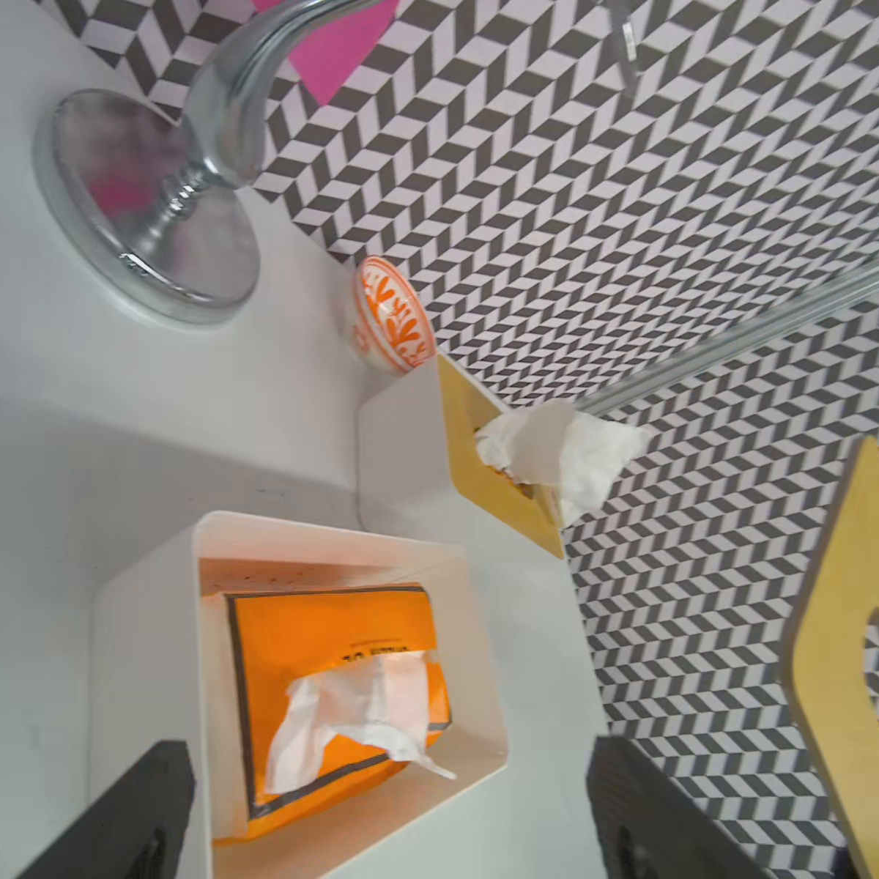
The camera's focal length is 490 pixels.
Input: Drawing a vertical line through the orange pack, how many of the white tissue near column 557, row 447 and the orange pack lie strictly to its left in the picture: one or none?
[A] one
[B] none
Output: B
Input: If the photo is revealed on screen with a downward wipe, which of the orange pack or the white tissue shows up first?
[A] the orange pack
[B] the white tissue
Output: B
Input: A robot must reject the incorrect claim about distance to the camera. Which does it reject: the white tissue is nearer or the orange pack is nearer?
[A] the white tissue is nearer
[B] the orange pack is nearer
Output: A
Input: Which way would a fan aimed from the orange pack at the white tissue push the air, right or left as seen by the camera?
[A] right
[B] left
Output: A
Input: Which wording, farther from or closer to, turns 'the white tissue is ___ the lens than the orange pack' into a correct statement?
[A] closer to
[B] farther from
Output: B
Input: If the photo were a map with north at the top, would the orange pack be south of the white tissue?
[A] yes
[B] no
Output: A
